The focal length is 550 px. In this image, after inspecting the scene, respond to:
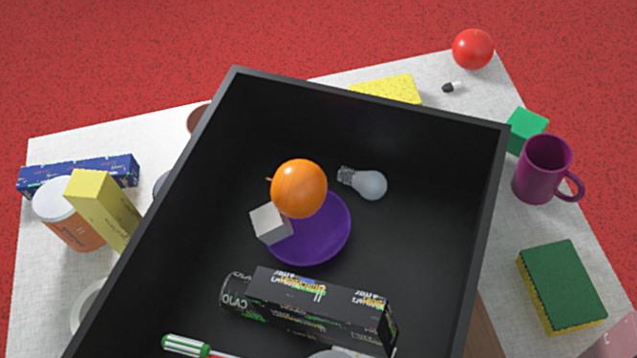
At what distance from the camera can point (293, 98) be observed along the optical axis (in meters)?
0.802

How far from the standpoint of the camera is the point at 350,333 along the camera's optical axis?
2.005ft

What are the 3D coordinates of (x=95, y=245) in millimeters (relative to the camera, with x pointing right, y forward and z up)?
(-333, 845, -100)

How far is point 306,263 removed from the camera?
0.774 metres

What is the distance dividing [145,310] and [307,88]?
362 mm

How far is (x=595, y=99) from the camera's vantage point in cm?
183.2

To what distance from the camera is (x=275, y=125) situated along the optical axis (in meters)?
0.880

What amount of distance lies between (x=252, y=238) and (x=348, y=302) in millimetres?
279

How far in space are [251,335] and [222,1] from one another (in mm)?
1807

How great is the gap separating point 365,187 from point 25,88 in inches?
69.78

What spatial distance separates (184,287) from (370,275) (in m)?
0.267

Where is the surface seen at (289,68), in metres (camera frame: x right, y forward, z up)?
(-0.106, 2.041, 0.410)

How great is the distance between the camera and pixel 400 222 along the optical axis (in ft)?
2.717

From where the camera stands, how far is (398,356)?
0.726 meters

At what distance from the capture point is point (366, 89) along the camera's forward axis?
92.9 centimetres

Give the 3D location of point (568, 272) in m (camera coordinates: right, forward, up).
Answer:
(0.335, 0.728, -0.125)

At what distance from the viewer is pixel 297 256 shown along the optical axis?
80.8 centimetres
